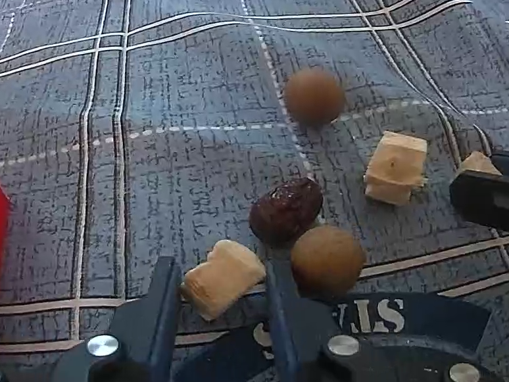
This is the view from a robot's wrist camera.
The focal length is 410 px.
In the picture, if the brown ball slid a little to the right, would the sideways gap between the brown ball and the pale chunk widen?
Yes.

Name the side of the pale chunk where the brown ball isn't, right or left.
Left.

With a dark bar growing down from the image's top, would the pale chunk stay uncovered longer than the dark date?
Yes.

